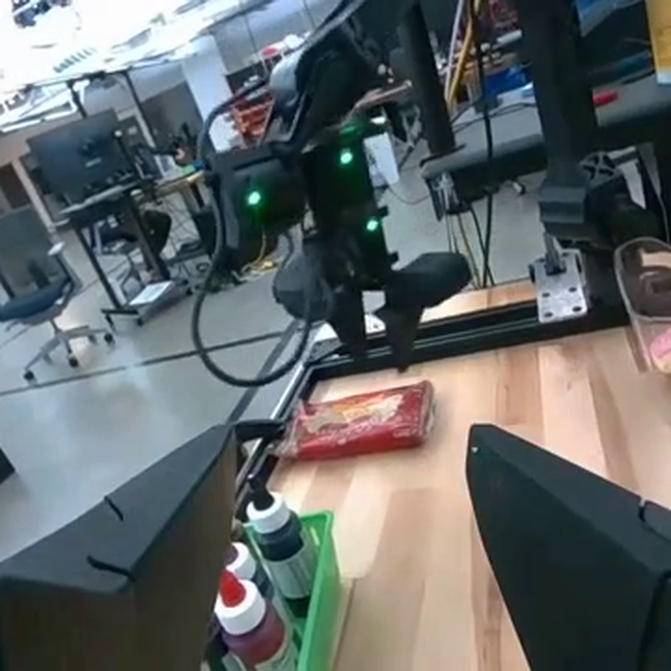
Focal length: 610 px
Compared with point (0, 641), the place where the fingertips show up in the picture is higher.
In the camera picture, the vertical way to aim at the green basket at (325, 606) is down.
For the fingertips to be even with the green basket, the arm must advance 0.228 metres.
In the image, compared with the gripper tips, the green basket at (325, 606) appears lower.
